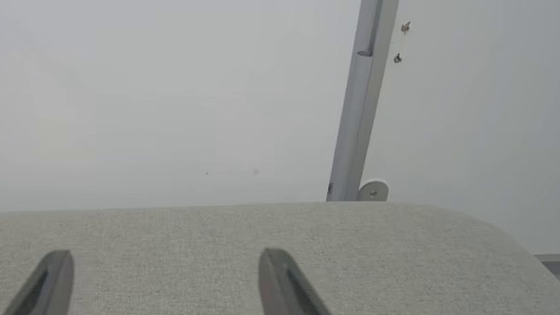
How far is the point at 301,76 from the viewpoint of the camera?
0.594 m

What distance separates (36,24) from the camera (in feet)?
1.577

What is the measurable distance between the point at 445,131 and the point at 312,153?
0.705 feet

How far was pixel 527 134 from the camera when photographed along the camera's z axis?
78.4 centimetres

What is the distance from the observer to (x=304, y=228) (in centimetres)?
45.3

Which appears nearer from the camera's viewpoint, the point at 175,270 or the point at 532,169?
the point at 175,270

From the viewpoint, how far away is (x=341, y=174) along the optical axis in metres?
0.724

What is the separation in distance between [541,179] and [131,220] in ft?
2.204

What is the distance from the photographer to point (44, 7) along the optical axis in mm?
475

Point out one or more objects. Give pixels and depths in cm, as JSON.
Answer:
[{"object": "metal post", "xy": [370, 36], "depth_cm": 64.9}]

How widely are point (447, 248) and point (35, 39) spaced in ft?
1.568

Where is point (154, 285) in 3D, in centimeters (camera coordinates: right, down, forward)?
(-9.6, 10.1, 34.5)

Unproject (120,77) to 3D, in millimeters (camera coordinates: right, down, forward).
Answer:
(-189, -99, 535)

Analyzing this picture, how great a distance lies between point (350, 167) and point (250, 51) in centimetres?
25.8

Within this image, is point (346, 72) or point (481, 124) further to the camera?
point (481, 124)

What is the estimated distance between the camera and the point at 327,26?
0.572 metres

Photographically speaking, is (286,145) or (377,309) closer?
(377,309)

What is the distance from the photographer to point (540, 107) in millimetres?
767
